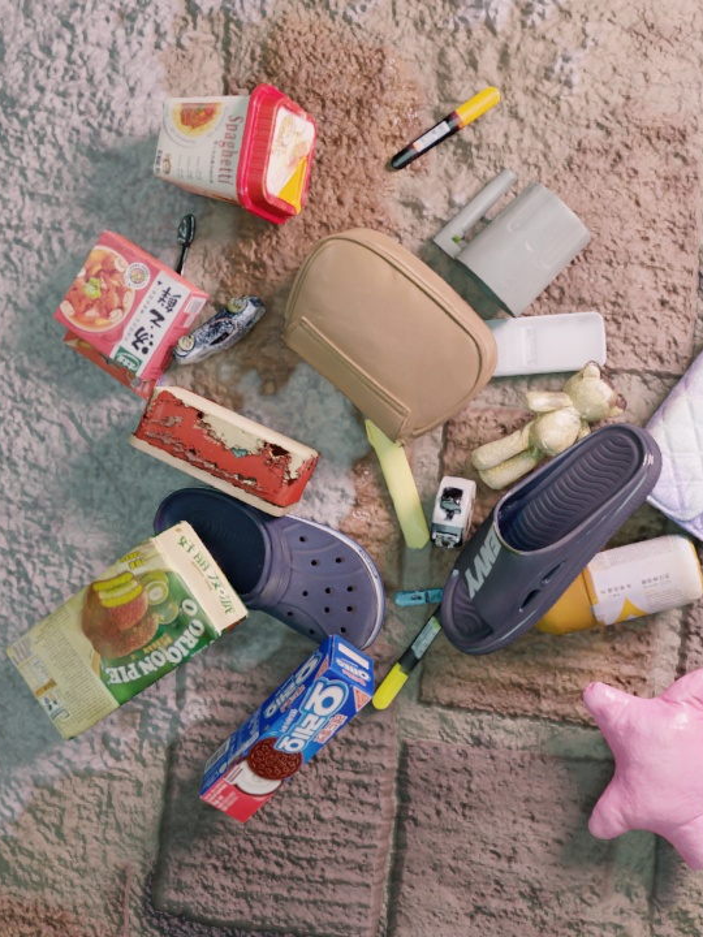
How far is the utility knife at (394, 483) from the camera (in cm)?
117.9
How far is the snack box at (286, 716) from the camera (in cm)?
115.0
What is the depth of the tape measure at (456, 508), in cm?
114.7
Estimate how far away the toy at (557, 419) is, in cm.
114.2
